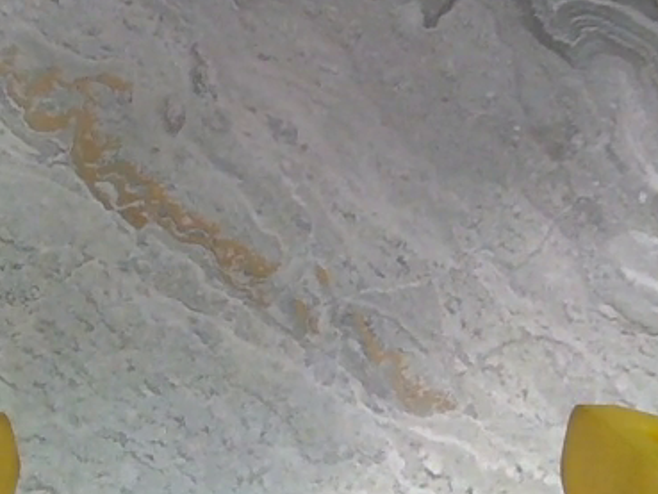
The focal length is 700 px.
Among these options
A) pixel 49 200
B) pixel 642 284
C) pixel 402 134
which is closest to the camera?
pixel 49 200

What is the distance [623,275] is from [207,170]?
11.0 centimetres

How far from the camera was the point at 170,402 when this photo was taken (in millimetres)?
146

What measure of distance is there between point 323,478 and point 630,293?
3.58 inches

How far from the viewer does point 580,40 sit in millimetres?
174

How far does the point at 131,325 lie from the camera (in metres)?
0.142

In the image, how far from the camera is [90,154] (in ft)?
0.447

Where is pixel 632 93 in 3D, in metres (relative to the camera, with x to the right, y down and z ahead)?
(0.077, -0.039, 0.181)

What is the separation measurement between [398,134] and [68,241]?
7.5 cm

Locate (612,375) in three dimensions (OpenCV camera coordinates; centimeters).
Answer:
(7.1, 3.2, 18.5)

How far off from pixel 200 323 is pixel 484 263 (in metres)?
0.068

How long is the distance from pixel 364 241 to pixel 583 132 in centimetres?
6.4

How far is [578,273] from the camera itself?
0.179m

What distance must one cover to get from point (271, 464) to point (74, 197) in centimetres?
7.1

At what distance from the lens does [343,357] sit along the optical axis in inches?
6.26

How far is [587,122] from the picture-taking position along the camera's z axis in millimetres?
177

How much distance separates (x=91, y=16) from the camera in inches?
5.27

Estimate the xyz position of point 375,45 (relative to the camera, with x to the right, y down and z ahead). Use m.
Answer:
(0.010, -0.045, 0.156)

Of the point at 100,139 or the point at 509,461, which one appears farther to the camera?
the point at 509,461

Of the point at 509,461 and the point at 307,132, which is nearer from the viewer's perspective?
the point at 307,132

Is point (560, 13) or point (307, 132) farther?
point (560, 13)

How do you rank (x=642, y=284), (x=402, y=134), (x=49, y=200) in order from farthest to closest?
(x=642, y=284)
(x=402, y=134)
(x=49, y=200)

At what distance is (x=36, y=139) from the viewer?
132 mm
